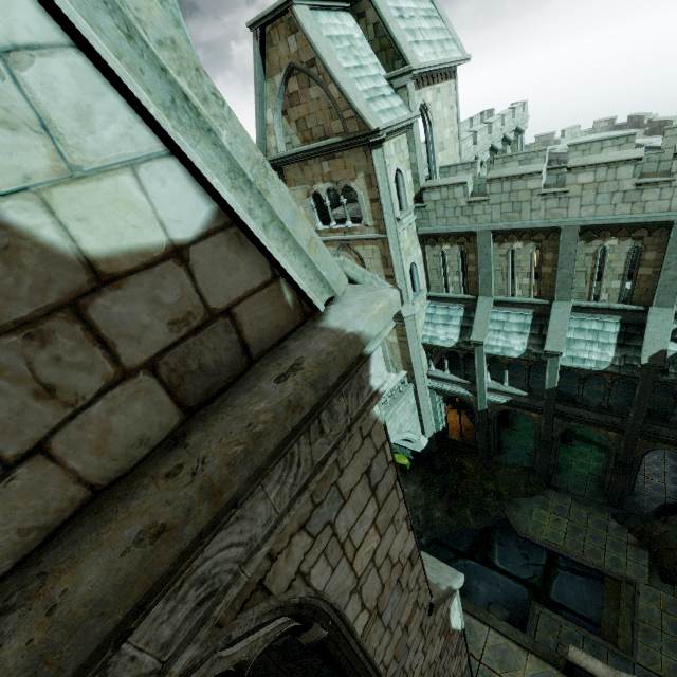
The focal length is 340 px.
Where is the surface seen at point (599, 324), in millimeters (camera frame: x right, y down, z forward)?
(11121, -609, 14438)

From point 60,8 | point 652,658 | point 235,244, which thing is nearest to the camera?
point 60,8

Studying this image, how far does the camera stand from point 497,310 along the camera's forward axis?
668 inches

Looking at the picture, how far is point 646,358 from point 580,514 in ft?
32.2

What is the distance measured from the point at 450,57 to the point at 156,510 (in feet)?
68.0

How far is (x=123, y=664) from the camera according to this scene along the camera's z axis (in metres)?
1.25

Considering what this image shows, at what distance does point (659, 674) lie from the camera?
41.8 feet

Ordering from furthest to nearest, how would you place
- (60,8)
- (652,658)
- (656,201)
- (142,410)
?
(652,658)
(656,201)
(142,410)
(60,8)

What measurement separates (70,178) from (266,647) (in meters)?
3.23

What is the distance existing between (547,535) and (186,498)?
71.6 feet

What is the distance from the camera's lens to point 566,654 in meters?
8.73

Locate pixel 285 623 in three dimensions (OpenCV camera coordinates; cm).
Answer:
(-44, 232, 276)

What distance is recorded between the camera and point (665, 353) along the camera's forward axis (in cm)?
1266

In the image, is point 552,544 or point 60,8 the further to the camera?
point 552,544

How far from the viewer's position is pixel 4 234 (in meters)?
1.00

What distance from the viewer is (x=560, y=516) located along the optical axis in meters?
17.9

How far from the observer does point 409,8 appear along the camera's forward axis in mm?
14773

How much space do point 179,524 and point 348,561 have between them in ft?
7.67

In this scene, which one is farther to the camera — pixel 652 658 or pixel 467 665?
pixel 652 658

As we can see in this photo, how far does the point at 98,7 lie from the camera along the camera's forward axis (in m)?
1.04

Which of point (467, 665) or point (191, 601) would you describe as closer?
point (191, 601)

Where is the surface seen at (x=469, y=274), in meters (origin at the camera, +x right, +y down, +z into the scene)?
(6.50, -3.18, 16.84)

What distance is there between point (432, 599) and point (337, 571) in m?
3.38
